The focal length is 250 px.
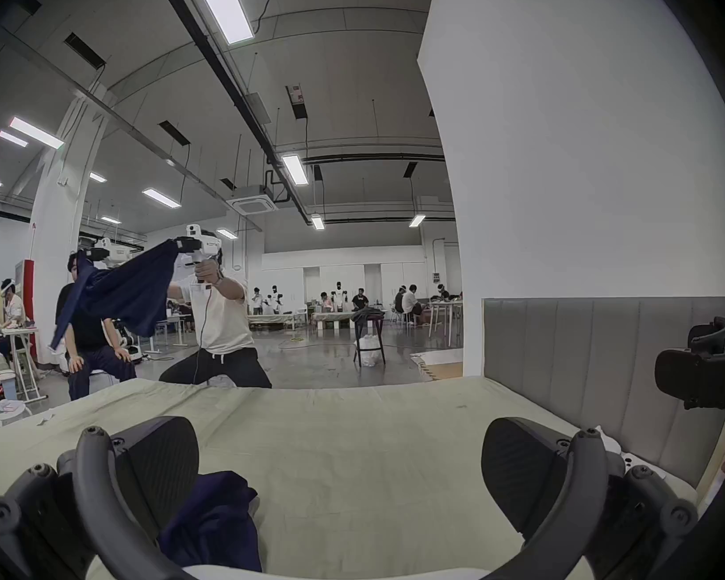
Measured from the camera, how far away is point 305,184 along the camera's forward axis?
5026 mm

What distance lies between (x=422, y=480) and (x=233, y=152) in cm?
794.8

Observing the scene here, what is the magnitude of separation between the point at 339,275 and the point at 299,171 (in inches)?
177.60

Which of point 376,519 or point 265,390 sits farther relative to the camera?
point 265,390

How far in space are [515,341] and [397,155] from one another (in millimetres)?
4822

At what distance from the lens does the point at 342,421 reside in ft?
2.48

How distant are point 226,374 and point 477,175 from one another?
1.87 meters

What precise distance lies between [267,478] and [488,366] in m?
1.05

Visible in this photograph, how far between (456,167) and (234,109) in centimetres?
552.8

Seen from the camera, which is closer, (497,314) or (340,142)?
(497,314)

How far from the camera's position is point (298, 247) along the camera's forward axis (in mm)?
8751

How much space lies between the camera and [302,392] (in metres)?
1.04

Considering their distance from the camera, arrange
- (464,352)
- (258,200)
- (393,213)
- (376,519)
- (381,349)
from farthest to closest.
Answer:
(393,213), (258,200), (381,349), (464,352), (376,519)

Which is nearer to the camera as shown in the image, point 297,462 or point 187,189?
point 297,462

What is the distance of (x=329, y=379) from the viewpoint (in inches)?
109.45

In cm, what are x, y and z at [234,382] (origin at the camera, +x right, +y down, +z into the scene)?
(-70.5, 51.6, 121.3)

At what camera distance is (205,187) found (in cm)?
583.6

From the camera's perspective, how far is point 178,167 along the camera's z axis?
4445 millimetres

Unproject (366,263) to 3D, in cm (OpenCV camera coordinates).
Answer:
(14.5, -91.1, 874.3)

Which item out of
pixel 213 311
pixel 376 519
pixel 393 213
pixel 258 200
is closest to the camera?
pixel 376 519

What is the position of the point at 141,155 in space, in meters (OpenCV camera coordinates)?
(-5.948, -3.868, 4.453)

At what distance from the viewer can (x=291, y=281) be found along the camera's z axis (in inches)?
335.30

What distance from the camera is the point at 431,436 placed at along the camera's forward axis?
0.63m
